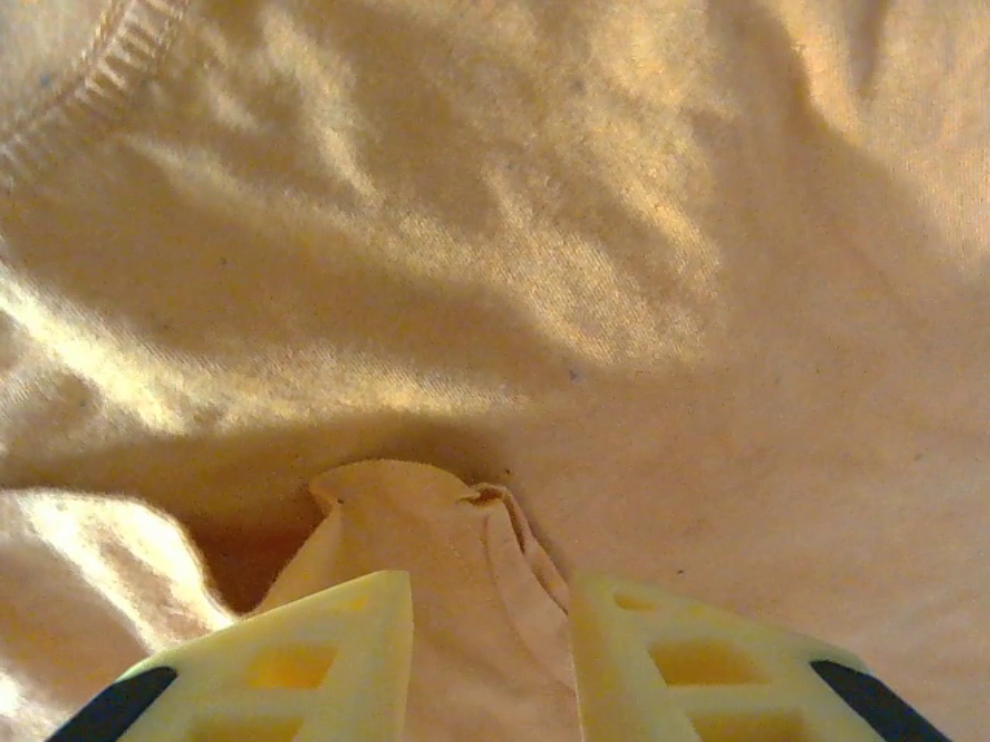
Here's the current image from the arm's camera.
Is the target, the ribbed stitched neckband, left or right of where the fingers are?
left

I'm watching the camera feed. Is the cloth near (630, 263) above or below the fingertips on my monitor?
above

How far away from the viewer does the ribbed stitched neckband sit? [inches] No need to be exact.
4

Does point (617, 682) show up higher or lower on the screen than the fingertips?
lower

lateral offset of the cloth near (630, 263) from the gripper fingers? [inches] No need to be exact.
1 to the right

